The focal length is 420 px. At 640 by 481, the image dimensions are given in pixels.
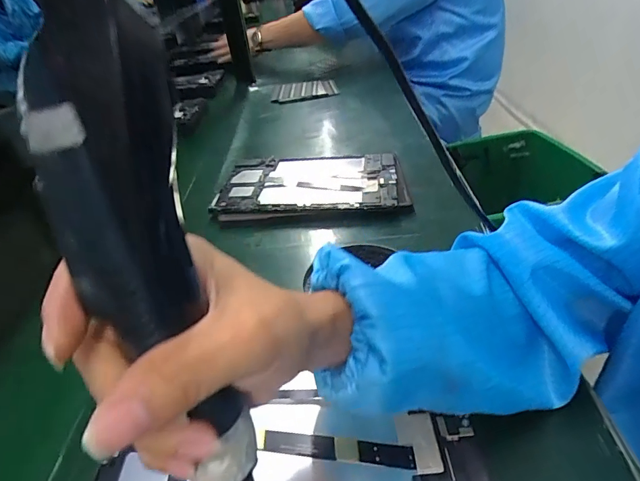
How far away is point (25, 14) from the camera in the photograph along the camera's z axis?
1.613 meters

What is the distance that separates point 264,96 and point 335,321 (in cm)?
78.9

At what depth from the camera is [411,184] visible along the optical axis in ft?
1.905

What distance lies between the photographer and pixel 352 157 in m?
0.618

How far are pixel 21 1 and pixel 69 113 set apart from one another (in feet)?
6.898

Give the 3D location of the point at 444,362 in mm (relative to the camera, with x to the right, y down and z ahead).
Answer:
(64, 63, 215)

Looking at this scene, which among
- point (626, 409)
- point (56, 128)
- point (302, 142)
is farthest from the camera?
point (302, 142)

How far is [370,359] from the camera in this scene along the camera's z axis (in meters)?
0.206

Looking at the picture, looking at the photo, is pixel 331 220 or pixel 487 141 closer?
pixel 331 220

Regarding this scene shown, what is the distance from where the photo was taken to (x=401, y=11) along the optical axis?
0.924 metres

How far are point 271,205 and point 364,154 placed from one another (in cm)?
17.3

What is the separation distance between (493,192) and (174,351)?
3.198 feet

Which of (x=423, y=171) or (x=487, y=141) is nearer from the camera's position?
(x=423, y=171)

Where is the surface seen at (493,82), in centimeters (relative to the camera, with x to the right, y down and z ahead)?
(47.0, -42.9, 112.6)

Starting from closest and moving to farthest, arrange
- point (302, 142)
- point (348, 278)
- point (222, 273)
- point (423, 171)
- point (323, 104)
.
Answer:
point (222, 273), point (348, 278), point (423, 171), point (302, 142), point (323, 104)

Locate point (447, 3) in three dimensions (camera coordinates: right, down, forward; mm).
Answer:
(290, -540, 947)

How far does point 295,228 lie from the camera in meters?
0.515

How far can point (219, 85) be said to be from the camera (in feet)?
3.202

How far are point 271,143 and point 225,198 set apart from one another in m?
0.185

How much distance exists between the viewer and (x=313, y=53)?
1.109m

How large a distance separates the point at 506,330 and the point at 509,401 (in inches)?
1.74

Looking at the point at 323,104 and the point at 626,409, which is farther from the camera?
the point at 323,104

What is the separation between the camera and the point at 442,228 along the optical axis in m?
0.493
